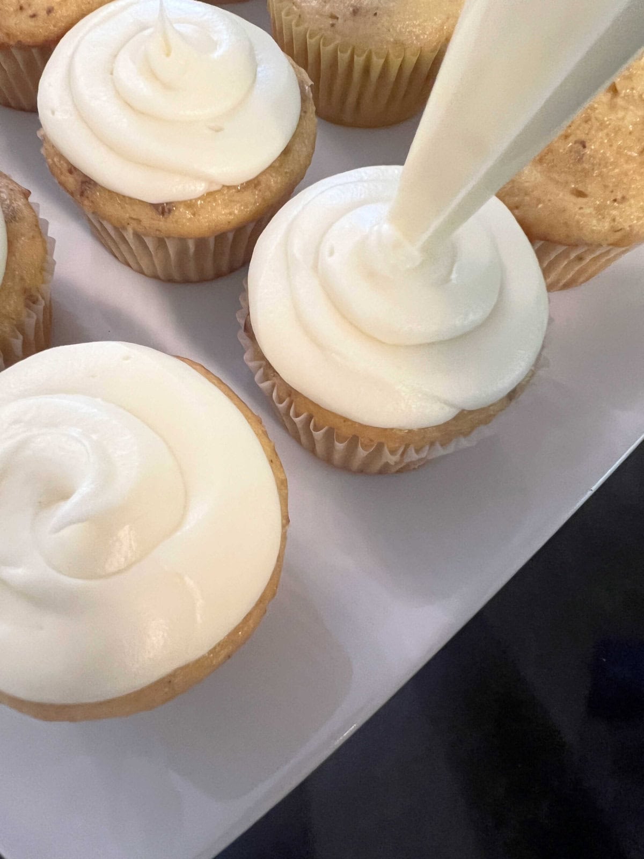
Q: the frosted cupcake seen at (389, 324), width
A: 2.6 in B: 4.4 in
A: A: 2.6 in
